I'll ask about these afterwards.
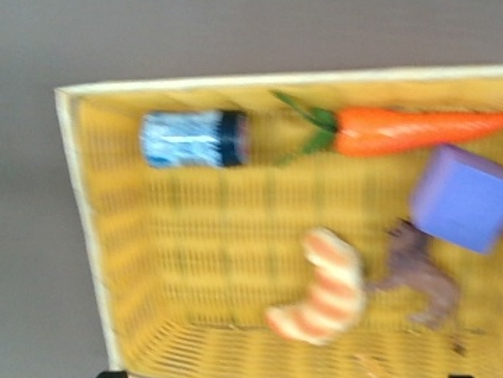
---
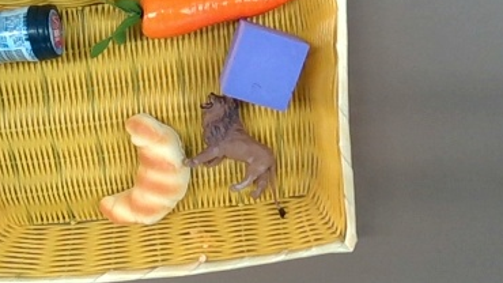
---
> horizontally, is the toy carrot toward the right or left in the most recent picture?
left
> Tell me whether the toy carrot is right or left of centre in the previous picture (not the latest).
right
